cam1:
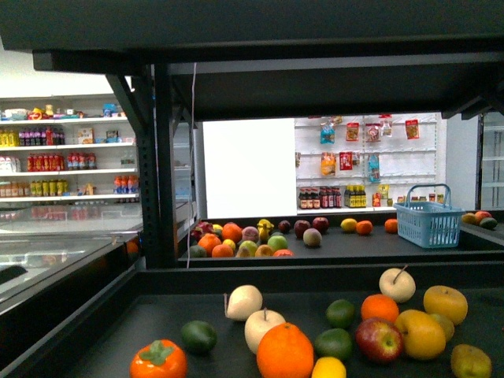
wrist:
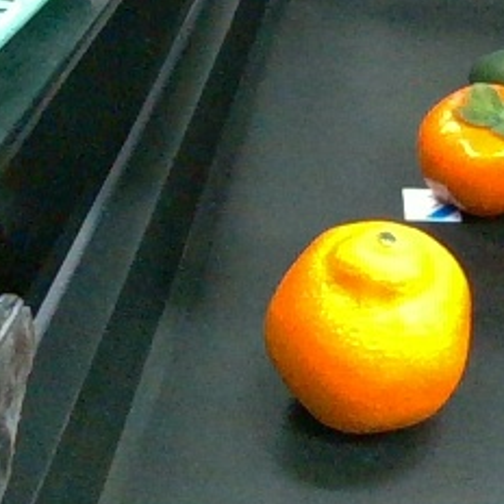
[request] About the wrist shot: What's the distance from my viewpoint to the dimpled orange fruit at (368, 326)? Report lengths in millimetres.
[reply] 383 millimetres.
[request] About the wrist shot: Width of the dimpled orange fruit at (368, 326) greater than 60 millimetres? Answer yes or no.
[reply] Yes.
